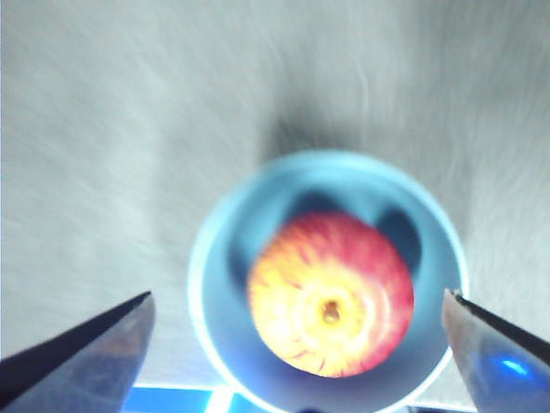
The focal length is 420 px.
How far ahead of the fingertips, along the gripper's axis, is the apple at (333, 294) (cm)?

4.1 cm.

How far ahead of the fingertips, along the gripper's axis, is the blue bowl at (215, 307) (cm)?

5.8 cm.

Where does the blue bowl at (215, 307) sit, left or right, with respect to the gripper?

Left.

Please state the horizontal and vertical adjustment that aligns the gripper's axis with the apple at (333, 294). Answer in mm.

Right: 12 mm; down: 22 mm.

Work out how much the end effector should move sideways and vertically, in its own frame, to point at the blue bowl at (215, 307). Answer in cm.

Left: 4.3 cm; down: 3.9 cm.

